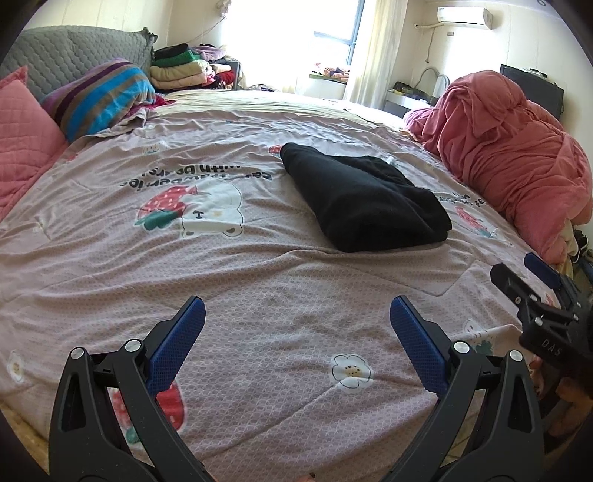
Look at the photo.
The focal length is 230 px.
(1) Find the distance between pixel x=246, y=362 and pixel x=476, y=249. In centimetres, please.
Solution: ~35.7 centimetres
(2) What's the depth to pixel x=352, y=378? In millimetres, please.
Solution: Close to 140 millimetres.
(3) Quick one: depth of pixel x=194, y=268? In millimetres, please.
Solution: Roughly 200 millimetres from the viewpoint.
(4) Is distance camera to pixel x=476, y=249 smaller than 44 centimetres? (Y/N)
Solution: Y.
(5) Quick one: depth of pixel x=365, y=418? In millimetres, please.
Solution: Roughly 114 millimetres from the viewpoint.
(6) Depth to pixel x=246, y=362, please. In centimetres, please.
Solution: Somewhere near 13.9 centimetres.
